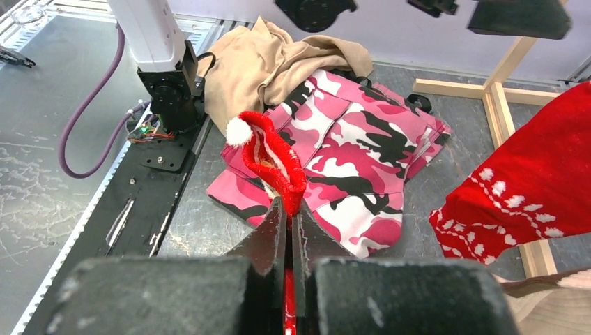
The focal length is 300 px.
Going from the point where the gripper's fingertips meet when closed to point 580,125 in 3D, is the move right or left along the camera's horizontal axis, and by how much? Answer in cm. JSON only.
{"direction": "right", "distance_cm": 16.1}

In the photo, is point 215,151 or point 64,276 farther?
point 215,151

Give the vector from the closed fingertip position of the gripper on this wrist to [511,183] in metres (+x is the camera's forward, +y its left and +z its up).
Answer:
(0.062, -0.156, 0.006)

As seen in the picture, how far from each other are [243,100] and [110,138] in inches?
9.58

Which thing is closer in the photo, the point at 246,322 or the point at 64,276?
the point at 246,322

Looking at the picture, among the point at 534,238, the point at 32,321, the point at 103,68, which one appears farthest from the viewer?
the point at 103,68

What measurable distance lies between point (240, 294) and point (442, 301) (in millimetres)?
22

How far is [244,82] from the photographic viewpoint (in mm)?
516

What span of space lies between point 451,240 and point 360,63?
1.294 feet

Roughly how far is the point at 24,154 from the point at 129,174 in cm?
19.4

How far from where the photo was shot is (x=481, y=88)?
55.8cm

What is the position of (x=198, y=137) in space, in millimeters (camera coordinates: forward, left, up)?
(523, 165, 53)

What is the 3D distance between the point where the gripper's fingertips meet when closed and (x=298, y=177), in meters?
0.035

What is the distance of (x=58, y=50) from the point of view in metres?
0.642

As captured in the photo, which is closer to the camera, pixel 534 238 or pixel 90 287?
pixel 90 287

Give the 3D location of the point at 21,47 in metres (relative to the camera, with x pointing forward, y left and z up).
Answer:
(0.643, 0.585, 0.261)

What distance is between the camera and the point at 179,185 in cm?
47.5

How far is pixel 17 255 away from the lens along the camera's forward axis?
41.6cm

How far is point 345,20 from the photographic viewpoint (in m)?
0.628

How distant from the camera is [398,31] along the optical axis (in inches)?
24.81

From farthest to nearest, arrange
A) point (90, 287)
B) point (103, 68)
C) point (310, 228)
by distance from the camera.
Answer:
1. point (103, 68)
2. point (310, 228)
3. point (90, 287)

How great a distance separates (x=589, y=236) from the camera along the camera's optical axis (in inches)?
17.11

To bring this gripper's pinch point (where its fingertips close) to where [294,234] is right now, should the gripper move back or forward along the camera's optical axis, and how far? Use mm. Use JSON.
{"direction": "back", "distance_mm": 51}

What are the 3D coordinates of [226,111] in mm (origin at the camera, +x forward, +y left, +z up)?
(510, 115, 97)

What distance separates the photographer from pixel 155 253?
1.381ft

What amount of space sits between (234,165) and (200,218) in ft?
0.307

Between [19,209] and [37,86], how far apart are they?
0.903 feet
